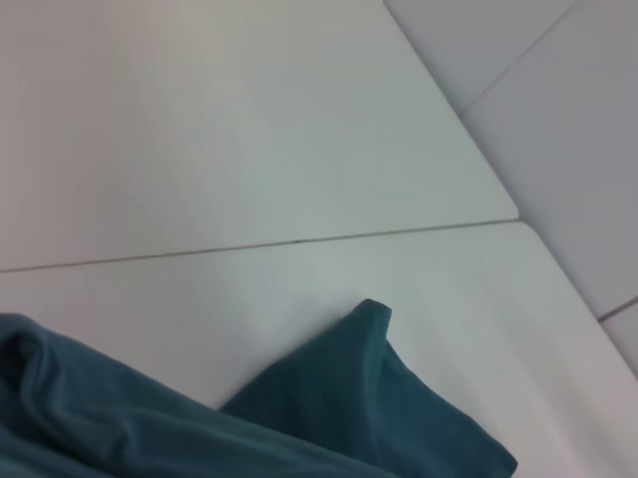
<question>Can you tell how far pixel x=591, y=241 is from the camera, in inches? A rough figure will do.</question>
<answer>33 inches.</answer>
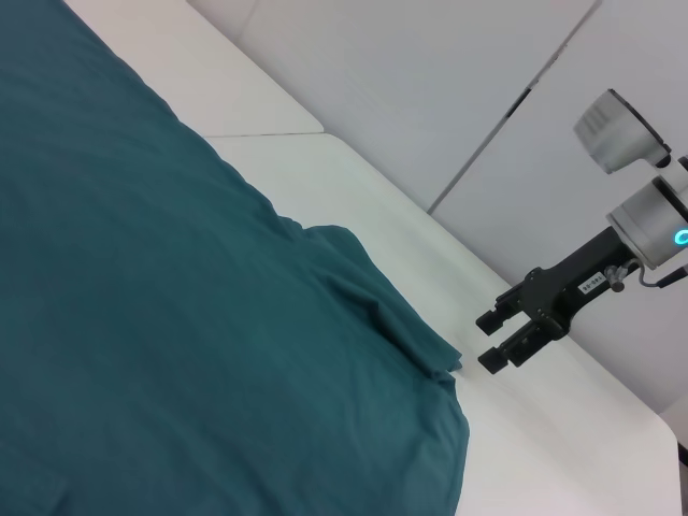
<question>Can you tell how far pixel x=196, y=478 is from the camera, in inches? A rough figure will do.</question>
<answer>13 inches.</answer>
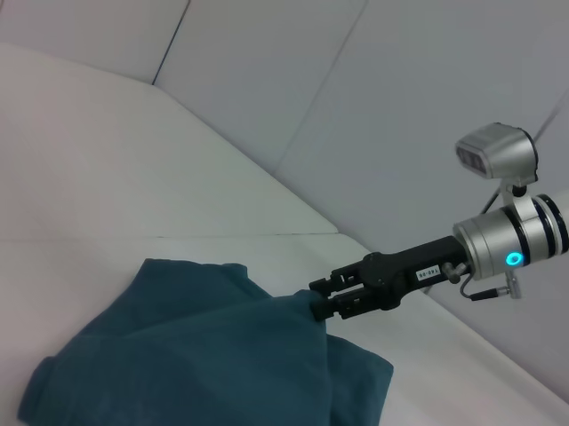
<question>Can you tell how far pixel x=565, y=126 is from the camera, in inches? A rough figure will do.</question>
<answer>31 inches.</answer>
